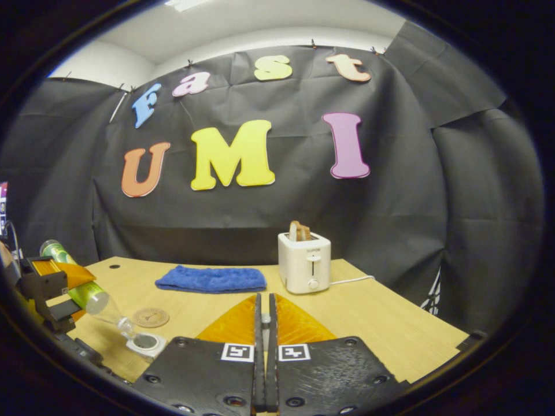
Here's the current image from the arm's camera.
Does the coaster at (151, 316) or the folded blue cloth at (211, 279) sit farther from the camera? the folded blue cloth
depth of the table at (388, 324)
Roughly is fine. approximately 0.25 m
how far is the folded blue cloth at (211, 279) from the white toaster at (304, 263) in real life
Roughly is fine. approximately 0.30 m
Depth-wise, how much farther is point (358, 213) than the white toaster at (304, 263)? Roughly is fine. approximately 0.21 m
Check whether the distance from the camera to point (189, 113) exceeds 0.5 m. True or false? true
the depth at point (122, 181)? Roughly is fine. approximately 0.71 m
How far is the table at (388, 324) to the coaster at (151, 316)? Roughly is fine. approximately 0.51 m
